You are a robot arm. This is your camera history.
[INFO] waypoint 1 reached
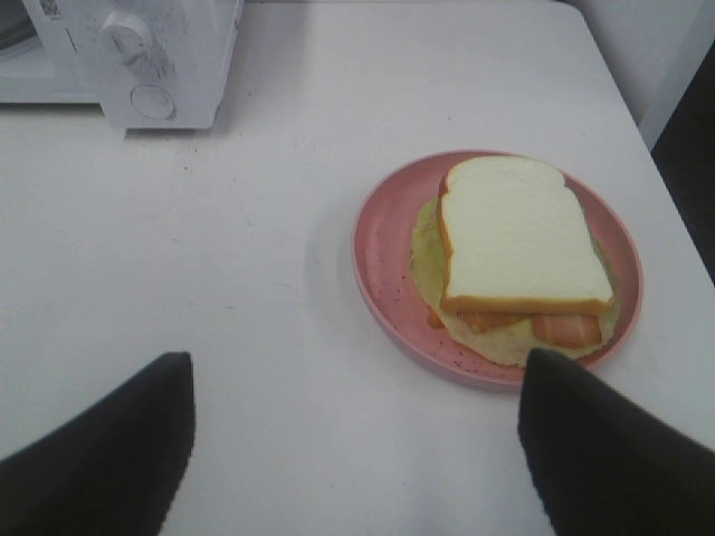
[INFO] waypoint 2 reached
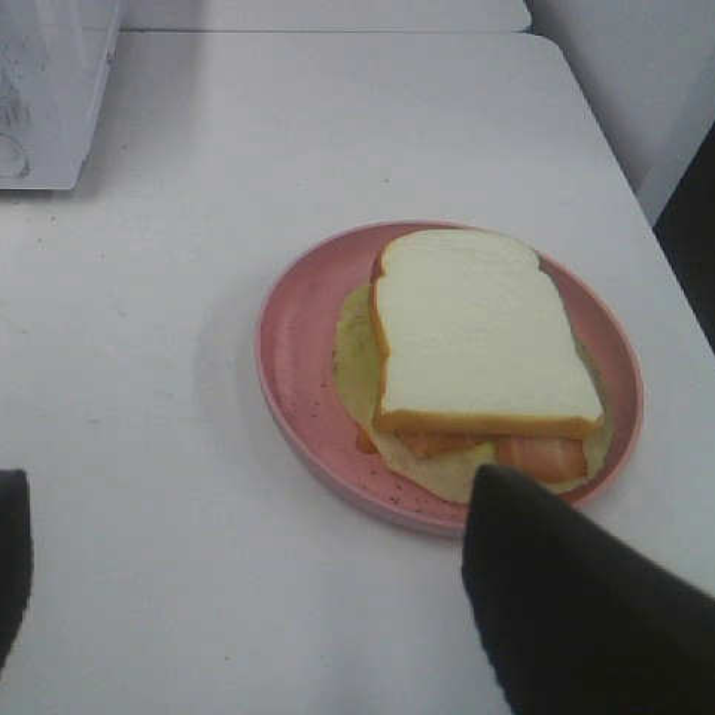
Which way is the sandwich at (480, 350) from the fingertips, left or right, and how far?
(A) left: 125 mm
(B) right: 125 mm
B
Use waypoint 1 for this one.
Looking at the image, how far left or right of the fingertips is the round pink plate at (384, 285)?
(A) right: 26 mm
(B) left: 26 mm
A
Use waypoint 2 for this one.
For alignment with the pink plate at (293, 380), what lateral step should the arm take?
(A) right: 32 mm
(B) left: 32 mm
A
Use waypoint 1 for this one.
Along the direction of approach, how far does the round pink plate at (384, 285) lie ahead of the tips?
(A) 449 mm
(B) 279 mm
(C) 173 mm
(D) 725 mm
B
